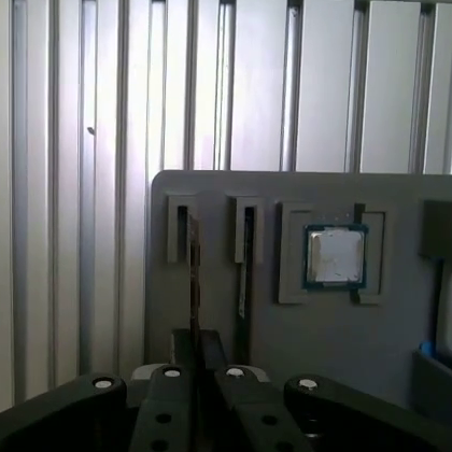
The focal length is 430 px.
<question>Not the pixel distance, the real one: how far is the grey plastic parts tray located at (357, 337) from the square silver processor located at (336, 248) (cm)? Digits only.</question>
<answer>6.1</answer>
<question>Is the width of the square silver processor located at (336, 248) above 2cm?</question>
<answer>Yes</answer>
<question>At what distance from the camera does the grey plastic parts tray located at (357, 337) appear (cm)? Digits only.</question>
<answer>25.5</answer>
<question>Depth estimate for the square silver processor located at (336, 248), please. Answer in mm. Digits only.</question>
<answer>238</answer>
